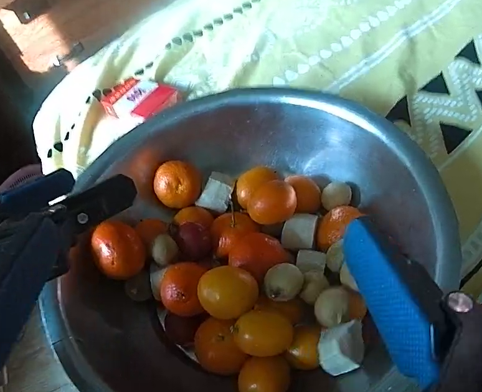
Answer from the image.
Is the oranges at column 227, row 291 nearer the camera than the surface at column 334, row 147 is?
yes
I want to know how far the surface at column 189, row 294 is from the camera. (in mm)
Estimated at 250 mm.
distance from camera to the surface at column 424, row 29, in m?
0.405 m from the camera.
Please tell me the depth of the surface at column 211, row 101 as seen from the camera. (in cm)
It's roughly 32.1 cm from the lens.
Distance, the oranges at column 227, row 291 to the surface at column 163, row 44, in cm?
Estimated: 40.0 cm.
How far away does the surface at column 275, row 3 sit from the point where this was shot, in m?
Roughly 0.508 m.
